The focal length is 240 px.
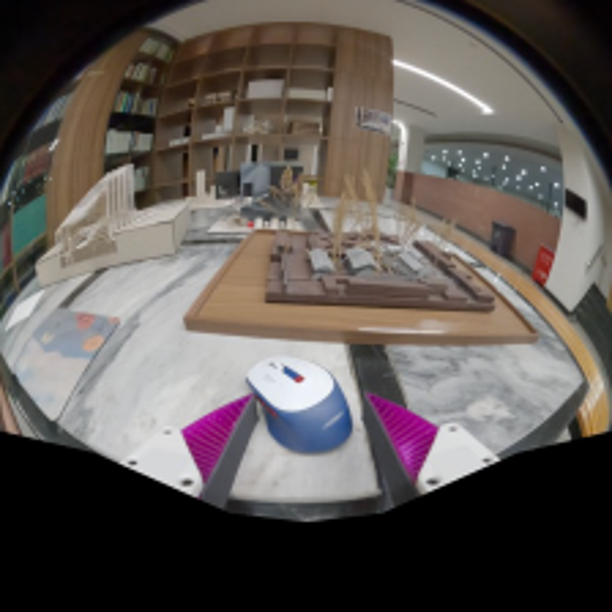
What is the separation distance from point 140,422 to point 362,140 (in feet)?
9.692

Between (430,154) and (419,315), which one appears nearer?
(419,315)

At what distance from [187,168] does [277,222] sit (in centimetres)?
353.8

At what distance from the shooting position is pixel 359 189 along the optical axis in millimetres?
2518

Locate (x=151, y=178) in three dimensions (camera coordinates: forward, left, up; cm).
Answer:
(220.2, 195.1, 159.6)

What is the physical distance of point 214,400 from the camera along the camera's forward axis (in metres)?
0.201

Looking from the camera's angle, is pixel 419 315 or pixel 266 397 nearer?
pixel 266 397

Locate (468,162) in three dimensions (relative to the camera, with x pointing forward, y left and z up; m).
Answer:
(4.397, -4.405, 3.886)

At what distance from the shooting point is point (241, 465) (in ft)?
0.491

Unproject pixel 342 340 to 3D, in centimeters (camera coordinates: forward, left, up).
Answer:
(28.5, -4.4, -4.2)

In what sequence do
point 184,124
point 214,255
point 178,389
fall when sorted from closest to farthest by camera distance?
point 178,389, point 214,255, point 184,124

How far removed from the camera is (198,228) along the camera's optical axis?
28.34 inches

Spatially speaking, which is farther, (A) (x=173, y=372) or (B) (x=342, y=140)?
(B) (x=342, y=140)

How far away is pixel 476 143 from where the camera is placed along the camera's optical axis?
3840 millimetres

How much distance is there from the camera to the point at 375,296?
0.335 meters

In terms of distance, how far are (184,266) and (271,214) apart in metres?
0.352

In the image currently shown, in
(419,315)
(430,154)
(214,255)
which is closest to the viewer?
(419,315)

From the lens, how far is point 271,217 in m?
0.707

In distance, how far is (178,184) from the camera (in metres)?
2.937

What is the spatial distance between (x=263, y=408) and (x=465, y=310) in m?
0.371

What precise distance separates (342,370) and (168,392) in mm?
186

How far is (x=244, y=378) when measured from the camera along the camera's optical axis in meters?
0.229

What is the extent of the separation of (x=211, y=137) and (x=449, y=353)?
3021 millimetres
